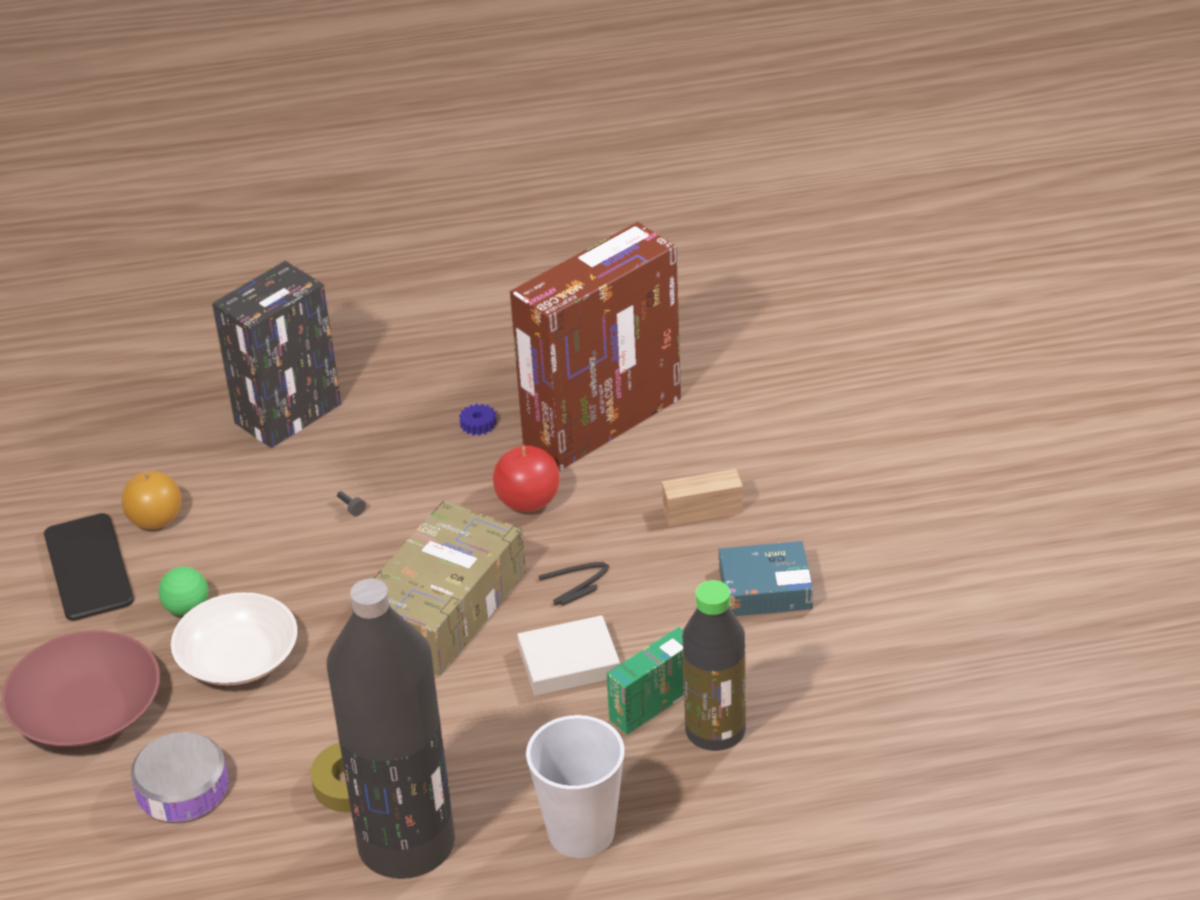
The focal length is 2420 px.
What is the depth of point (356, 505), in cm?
248.7
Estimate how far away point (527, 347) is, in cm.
246.4
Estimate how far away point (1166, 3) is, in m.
3.19
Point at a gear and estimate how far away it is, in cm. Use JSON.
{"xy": [477, 419], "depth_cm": 258.6}
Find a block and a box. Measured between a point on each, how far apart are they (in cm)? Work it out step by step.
Block: at (702, 497), depth ≈ 244.9 cm
Box: at (567, 655), depth ≈ 230.3 cm
Offset across the image ≈ 20.0 cm
Depth offset = 244.9 − 230.3 = 14.6 cm
Total distance = √(offset across the image² + depth offset²) = √(20.0² + 14.6²) = 24.8 cm
